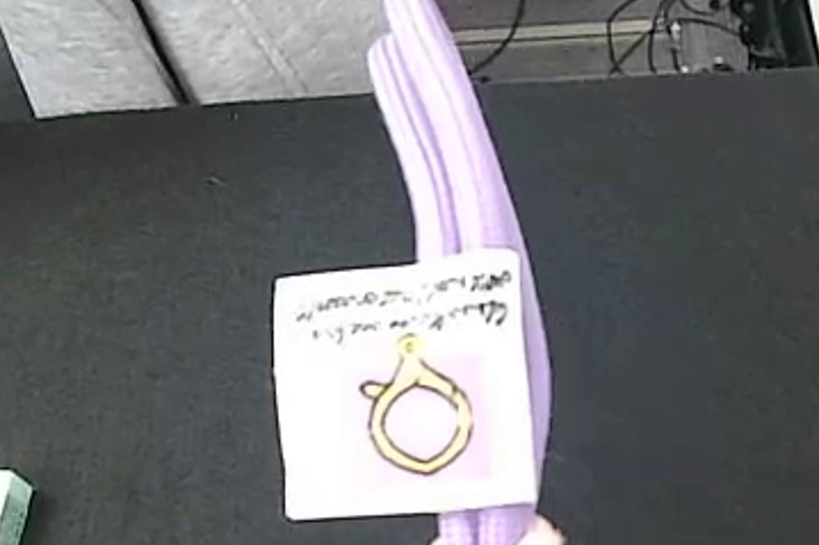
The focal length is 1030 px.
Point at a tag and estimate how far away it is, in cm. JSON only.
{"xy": [398, 359], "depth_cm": 13.0}
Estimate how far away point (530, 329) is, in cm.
13.3
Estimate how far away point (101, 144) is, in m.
0.417
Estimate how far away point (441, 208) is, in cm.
13.9
